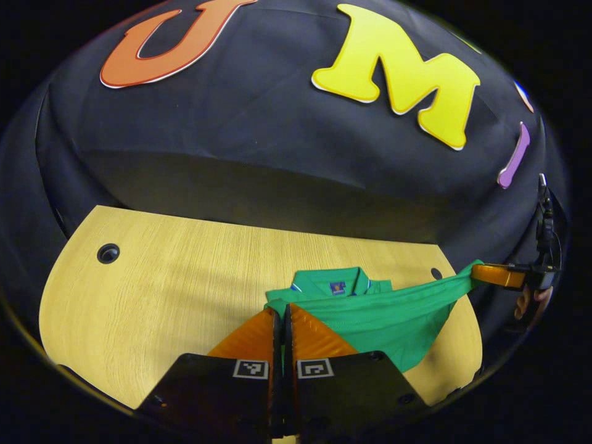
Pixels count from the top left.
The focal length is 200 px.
**What's the additional depth of the surface at (202, 258) compared with the surface at (276, 358), in cm?**
25.6

**What's the additional depth of the surface at (167, 278) compared with the surface at (275, 317), in cm?**
15.0

**What's the additional depth of the surface at (439, 172) compared with the wooden table at (169, 296), in cm?**
10.0

**I'd like the distance from the camera to the surface at (284, 225). [cm]**
43.5

